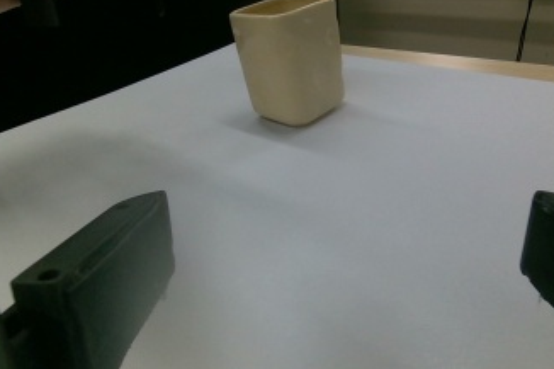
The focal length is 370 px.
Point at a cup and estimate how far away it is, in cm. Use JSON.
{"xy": [289, 56], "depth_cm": 32.6}
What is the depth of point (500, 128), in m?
0.315
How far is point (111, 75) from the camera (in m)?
0.770
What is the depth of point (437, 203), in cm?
25.1
